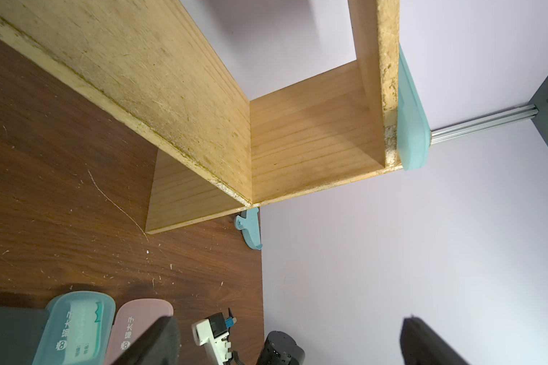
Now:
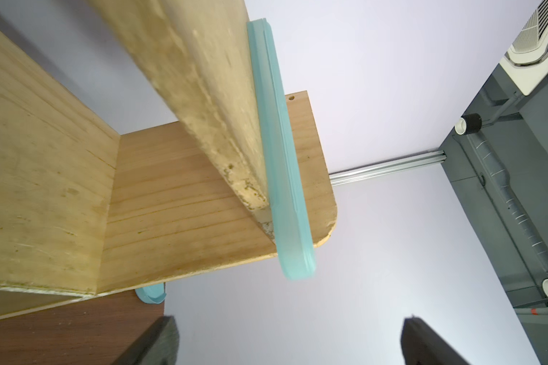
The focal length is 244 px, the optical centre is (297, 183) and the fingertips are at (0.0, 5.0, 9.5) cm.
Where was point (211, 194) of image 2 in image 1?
[324, 134]
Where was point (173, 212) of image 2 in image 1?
[297, 148]
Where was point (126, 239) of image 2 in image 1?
[266, 169]
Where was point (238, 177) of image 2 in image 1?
[389, 76]
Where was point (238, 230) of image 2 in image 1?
[349, 156]
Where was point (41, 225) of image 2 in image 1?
[227, 151]
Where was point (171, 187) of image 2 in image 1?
[293, 132]
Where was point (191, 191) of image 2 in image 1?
[309, 133]
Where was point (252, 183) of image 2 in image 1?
[395, 82]
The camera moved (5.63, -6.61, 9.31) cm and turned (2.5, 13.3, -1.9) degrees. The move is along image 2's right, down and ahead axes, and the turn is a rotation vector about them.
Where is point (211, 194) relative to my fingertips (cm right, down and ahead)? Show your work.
Match in image 1: (324, 134)
Lens distortion: small
Without the rotation = (324, 134) rotated by (-2.5, -13.3, 1.9) degrees = (269, 145)
Disparity in x = 269 − 211 = 58 px
Pixels from centre = 269 − 297 = -28 px
Depth = (focal length × move right − pixels from centre × move ahead) / disparity = (244 × 5.63 − (-28) × 9.31) / 58 = (1373.72 − (-260.68)) / 58 = 1634.4 / 58 = 28.2 cm
Right of the camera ≈ -10.0 cm
Down from the camera ≈ 1.1 cm
Offset = (right, down, depth) − fingertips = (-10.0, 1.1, 28.2) − (0.0, 5.0, 9.5) = (-10.0, -3.9, 18.7) cm
If I closed now, would that point be between the fingertips? no
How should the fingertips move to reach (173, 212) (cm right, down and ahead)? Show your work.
Match in image 1: (297, 148)
Lens distortion: small
Without the rotation = (297, 148) rotated by (-2.5, -13.3, 1.9) degrees = (241, 157)
Disparity in x = 241 − 173 = 68 px
Pixels from centre = 241 − 297 = -56 px
Depth = (focal length × move right − pixels from centre × move ahead) / disparity = (244 × 5.63 − (-56) × 9.31) / 68 = (1373.72 − (-521.36)) / 68 = 1895.08 / 68 = 27.9 cm
Right of the camera ≈ -14.3 cm
Down from the camera ≈ 3.0 cm
Offset = (right, down, depth) − fingertips = (-14.3, 3.0, 27.9) − (0.0, 5.0, 9.5) = (-14.3, -2.0, 18.4) cm
If I closed now, would that point be between the fingertips? no
